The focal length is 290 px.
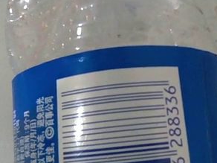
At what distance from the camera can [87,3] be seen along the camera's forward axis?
0.07 meters

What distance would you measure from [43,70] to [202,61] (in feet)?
0.11

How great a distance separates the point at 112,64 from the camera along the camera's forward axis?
0.06m

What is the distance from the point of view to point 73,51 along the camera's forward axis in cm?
6.1

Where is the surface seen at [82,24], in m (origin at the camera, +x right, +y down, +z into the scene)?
(-0.005, -0.012, 0.065)

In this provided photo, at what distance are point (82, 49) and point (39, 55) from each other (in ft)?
0.04

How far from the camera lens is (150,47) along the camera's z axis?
0.06m

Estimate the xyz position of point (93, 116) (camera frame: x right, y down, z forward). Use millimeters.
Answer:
(-3, 7, 56)

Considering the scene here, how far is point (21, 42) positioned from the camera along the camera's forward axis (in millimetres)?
73

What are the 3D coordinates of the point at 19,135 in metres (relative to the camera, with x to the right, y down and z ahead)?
(-0.019, 0.012, 0.066)

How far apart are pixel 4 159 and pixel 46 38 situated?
85 millimetres

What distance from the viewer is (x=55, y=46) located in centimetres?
6.4

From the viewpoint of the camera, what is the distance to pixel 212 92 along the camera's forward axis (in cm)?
6.2

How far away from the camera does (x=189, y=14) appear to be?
0.07 metres

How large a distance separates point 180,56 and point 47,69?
28mm

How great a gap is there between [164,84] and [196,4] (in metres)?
0.03

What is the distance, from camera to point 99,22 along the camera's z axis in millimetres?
64
